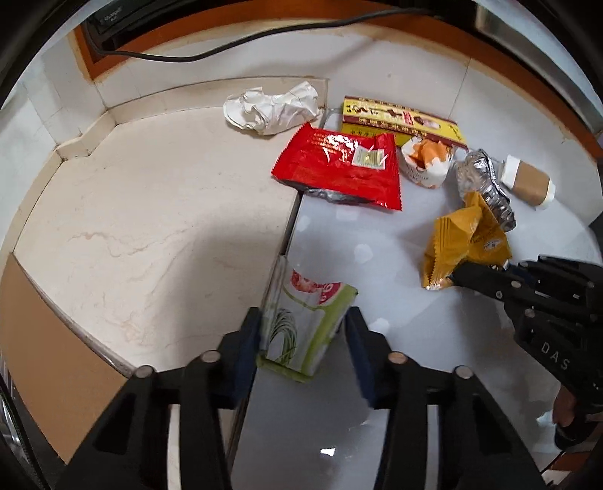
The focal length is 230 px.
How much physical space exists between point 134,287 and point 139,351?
49 millimetres

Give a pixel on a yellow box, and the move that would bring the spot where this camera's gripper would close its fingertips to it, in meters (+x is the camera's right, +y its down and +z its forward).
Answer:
(399, 121), offset (0.099, -0.170, 0.060)

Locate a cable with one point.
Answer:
(265,32)

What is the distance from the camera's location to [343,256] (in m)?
0.156

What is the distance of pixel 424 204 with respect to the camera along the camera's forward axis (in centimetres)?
17.6

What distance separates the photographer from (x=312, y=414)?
0.112 metres

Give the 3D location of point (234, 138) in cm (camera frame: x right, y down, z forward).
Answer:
(-7.0, -12.3, 21.7)

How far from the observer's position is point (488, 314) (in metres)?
0.131

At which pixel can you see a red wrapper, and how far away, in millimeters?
(338, 166), 184 millimeters

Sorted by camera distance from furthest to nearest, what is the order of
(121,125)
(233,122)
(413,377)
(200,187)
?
(121,125) → (233,122) → (200,187) → (413,377)

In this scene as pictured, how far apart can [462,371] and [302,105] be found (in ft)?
0.779

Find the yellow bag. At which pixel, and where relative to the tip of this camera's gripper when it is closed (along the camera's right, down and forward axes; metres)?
[465,241], offset (0.095, -0.043, -0.020)

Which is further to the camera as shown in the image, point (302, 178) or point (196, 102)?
point (196, 102)

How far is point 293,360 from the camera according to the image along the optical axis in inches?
4.62

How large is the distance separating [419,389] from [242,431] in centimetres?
10.6

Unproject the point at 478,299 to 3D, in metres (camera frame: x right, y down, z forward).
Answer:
(0.135, 0.034, 0.137)

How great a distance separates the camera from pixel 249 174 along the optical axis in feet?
0.626

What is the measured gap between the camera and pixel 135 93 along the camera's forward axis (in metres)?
0.230

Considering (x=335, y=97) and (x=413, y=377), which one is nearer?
(x=413, y=377)

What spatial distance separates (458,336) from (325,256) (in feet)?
0.365

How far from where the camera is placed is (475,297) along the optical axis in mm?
139
